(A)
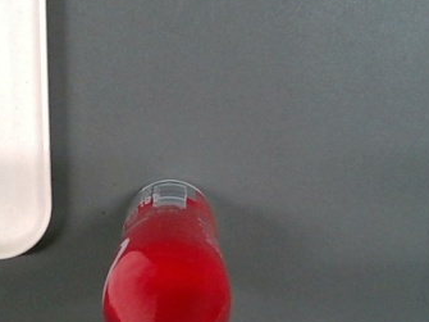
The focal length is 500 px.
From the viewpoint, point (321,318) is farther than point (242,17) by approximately 4.2 centimeters.
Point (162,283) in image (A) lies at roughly 17.2 centimeters from the camera.
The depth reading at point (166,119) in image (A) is 28.4 centimeters.
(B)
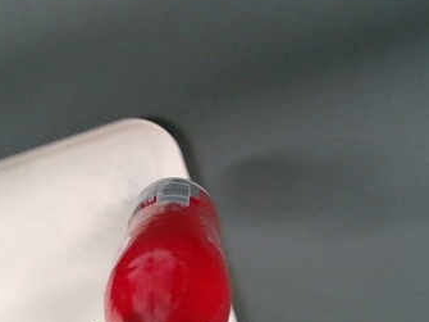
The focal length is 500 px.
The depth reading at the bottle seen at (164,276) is 17.4 centimeters.
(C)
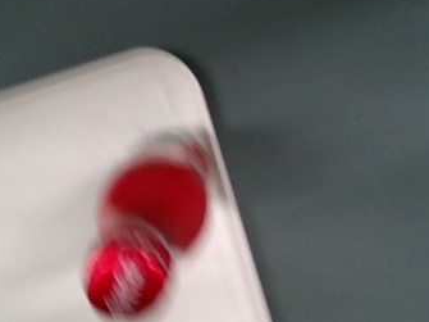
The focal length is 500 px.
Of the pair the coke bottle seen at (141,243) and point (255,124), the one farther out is point (255,124).
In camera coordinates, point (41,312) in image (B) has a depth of 39.1 centimeters.
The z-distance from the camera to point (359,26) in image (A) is 28.7 centimeters.
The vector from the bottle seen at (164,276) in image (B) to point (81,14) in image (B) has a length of 25.7 centimeters.
